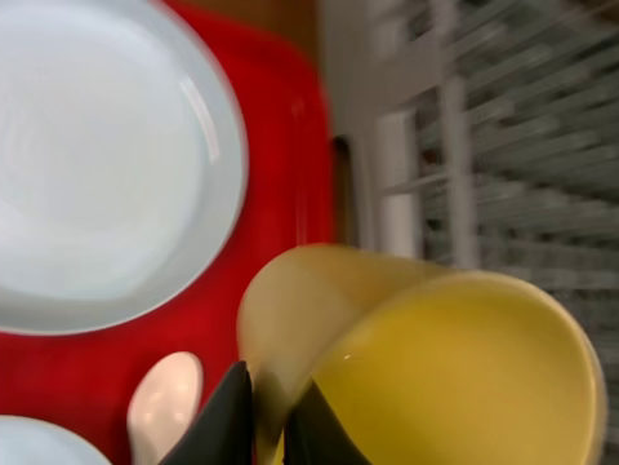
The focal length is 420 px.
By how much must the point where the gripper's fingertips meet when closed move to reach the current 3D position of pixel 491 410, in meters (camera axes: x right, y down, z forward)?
(0.063, 0.018, 0.033)

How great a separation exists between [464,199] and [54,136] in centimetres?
21.1

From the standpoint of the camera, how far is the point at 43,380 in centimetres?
18.5

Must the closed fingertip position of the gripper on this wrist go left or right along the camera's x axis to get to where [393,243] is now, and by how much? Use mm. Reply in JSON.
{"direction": "right", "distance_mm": 59}

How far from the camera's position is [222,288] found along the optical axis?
242 mm

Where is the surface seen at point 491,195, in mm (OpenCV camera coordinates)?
(156, -32, 376)

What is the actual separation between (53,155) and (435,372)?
0.650 feet

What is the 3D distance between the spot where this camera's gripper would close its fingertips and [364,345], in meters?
0.06

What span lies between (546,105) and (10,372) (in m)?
0.45

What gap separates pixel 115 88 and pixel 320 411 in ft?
0.71

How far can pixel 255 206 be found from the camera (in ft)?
0.86

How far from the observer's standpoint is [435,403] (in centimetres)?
13.6

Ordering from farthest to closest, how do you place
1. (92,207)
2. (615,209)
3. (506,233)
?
1. (615,209)
2. (506,233)
3. (92,207)

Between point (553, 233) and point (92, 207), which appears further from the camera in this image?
point (553, 233)

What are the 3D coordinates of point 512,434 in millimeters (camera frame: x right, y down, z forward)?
(57, 57, 123)

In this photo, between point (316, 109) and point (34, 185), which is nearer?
point (34, 185)

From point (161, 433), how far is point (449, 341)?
0.15 m

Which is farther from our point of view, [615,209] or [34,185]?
[615,209]

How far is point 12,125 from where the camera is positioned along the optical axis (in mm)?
190

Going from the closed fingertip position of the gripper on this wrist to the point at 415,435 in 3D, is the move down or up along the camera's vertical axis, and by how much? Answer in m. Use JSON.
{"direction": "down", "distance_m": 0.030}

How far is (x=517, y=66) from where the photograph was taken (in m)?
0.39

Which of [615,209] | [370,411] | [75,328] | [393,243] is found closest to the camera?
[370,411]

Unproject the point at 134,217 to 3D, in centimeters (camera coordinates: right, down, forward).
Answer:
(-9.4, -0.8, 21.7)

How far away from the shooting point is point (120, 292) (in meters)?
0.20

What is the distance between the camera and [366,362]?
0.490ft

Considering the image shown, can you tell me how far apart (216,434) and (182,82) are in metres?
0.22

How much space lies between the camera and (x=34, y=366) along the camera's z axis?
0.18 metres
